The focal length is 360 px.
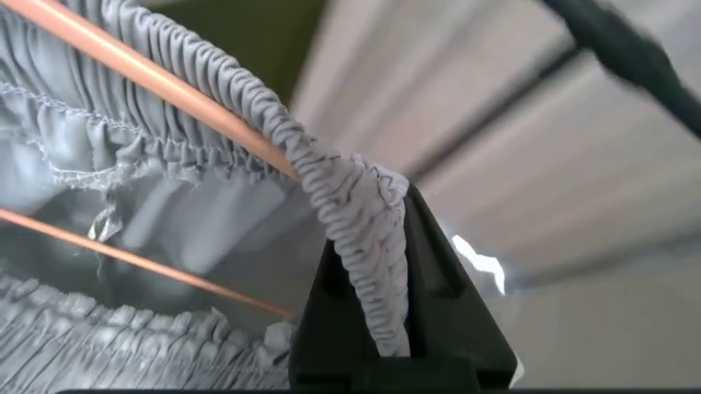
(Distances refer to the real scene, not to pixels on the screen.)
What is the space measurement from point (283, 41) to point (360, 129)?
1.332 ft

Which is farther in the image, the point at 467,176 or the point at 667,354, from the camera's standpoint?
the point at 467,176

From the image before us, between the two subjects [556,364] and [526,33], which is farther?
[556,364]

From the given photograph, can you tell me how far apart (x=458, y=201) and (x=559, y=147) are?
0.451 meters

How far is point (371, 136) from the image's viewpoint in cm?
136.0

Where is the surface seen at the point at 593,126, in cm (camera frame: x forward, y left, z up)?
(102.7, -72.3, 20.1)

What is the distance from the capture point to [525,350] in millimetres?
1355

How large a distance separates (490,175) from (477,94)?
1.175 ft

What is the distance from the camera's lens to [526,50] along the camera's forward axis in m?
0.926

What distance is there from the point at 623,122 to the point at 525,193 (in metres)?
0.398

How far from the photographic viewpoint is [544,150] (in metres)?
1.143

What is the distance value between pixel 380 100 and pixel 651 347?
1101 millimetres

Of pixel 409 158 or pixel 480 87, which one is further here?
pixel 409 158

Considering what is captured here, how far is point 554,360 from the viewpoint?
1.244 m

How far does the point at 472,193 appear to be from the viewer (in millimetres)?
1406

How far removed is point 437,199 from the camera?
1483 millimetres

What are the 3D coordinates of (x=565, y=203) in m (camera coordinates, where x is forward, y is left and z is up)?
(1.282, -0.800, -0.029)

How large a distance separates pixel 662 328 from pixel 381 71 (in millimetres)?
1124

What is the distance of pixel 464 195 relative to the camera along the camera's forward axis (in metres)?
1.433

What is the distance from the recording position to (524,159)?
3.925ft

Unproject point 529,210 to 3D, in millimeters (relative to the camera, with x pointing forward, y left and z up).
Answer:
(1373, -713, -60)
